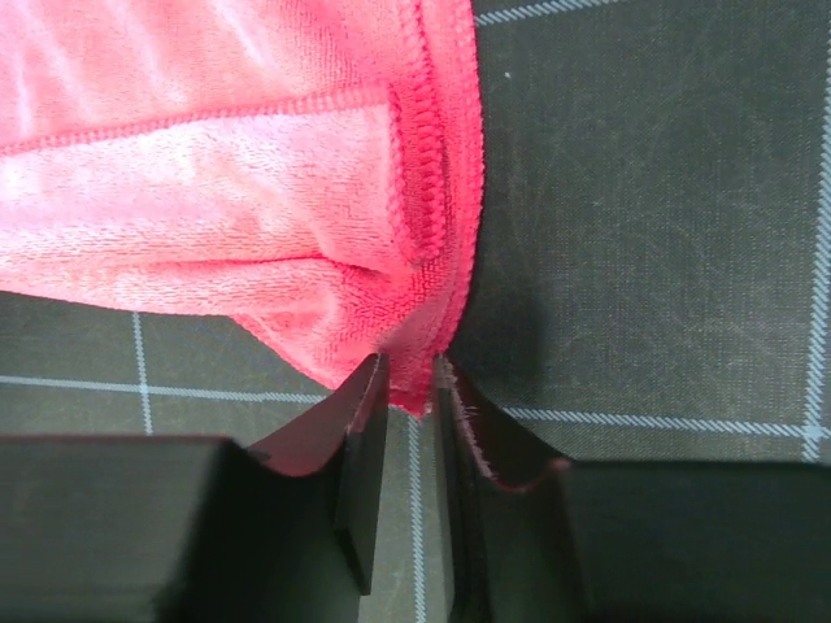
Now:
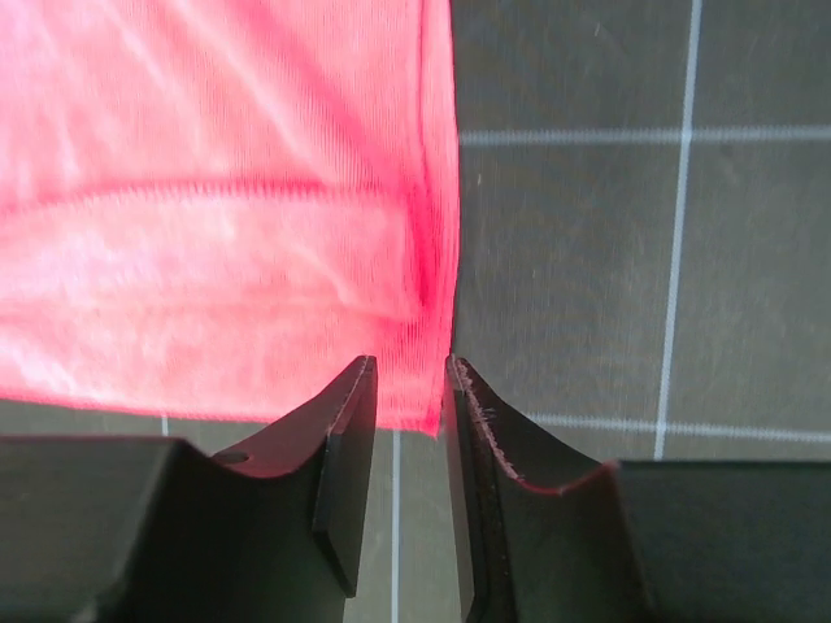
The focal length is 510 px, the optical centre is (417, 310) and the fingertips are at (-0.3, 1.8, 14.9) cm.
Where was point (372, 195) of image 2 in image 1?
[351, 94]
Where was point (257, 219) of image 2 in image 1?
[212, 145]
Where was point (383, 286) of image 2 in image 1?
[365, 223]
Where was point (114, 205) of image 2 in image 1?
[67, 154]
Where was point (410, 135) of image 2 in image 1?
[406, 18]
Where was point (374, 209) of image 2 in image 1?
[352, 112]
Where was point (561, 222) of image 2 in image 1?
[633, 124]
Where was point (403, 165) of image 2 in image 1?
[397, 60]
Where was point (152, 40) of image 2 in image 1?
out of view
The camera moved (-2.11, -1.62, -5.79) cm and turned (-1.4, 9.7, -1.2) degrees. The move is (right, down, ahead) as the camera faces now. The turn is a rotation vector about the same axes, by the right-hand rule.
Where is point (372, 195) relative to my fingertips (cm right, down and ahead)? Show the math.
Match in image 1: (351, 94)
Lens distortion: small
Corrected for the turn = (351, 94) rotated by (1.4, -9.7, 1.2) degrees = (264, 68)
Parallax in y = 68 - 195 = -127 px
Pixels from centre = 68 - 310 = -242 px
Depth = (focal length × move down - pixels from centre × move ahead) / parallax = (510 × (-1.62) - (-242) × (-5.79)) / (-127) = (-826.2 - 1401.18) / (-127) = -2227.38 / (-127) = 17.5 cm
Right of the camera = (x - centre x) × depth / focal length = (372 - 417) × 17.5 / 510 = -1.5 cm
Down from the camera = (y - centre y) × depth / focal length = (195 - 310) × 17.5 / 510 = -3.9 cm
From the fingertips = (right, down, depth) - fingertips = (-1.5, -3.9, 17.5) - (-0.3, 1.8, 14.9) = (-1.2, -5.7, 2.6) cm
Between the fingers? no
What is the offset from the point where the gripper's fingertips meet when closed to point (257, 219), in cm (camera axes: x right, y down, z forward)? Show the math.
Match in image 1: (212, 145)
Lens distortion: small
Corrected for the turn = (212, 145) rotated by (1.4, -9.7, 1.2) degrees = (105, 110)
Parallax in x = 105 - 257 = -152 px
Pixels from centre = 105 - 417 = -312 px
Depth = (focal length × move right - pixels from centre × move ahead) / parallax = (510 × (-2.11) - (-312) × (-5.79)) / (-152) = (-1076.1 - 1806.48) / (-152) = -2882.58 / (-152) = 19.0 cm
Right of the camera = (x - centre x) × depth / focal length = (257 - 417) × 19.0 / 510 = -6.0 cm
Down from the camera = (y - centre y) × depth / focal length = (219 - 310) × 19.0 / 510 = -3.4 cm
From the fingertips = (right, down, depth) - fingertips = (-6.0, -3.4, 19.0) - (-0.3, 1.8, 14.9) = (-5.7, -5.2, 4.1) cm
Between the fingers? no
